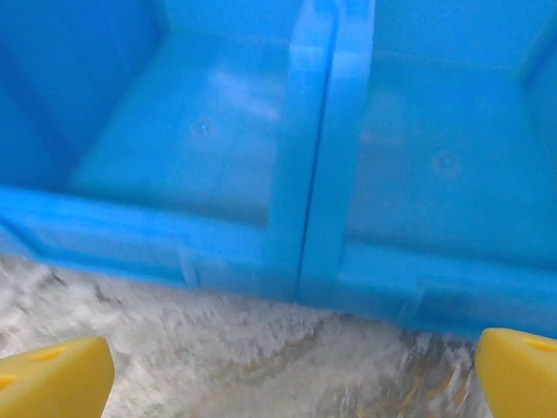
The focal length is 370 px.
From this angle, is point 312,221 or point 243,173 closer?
point 312,221

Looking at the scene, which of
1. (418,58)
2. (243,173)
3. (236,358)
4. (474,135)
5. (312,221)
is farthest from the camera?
(418,58)

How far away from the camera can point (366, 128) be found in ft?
0.798

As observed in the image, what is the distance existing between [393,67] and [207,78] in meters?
0.142

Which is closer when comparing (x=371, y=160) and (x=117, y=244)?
(x=117, y=244)

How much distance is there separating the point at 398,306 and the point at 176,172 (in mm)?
146

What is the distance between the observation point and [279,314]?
17.1cm

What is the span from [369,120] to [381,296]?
0.154m

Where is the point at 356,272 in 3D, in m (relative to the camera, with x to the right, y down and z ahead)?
(0.026, 0.021, 0.123)

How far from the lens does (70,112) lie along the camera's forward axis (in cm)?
20.6

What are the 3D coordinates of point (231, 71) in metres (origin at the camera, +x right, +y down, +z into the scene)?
(-0.035, -0.103, 0.278)

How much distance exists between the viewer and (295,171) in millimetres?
112

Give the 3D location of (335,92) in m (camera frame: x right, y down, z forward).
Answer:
(0.016, -0.033, 0.104)

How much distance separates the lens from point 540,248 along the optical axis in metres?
0.191

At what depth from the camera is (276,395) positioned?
151 millimetres

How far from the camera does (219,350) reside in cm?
16.2

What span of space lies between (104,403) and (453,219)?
0.597 feet

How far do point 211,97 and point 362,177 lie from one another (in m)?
0.120

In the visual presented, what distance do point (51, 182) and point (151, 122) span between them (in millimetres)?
71

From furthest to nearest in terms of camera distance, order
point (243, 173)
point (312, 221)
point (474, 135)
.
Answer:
point (474, 135), point (243, 173), point (312, 221)

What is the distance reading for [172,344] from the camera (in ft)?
0.536

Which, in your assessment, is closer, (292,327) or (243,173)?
(292,327)

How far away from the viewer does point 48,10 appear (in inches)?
7.15
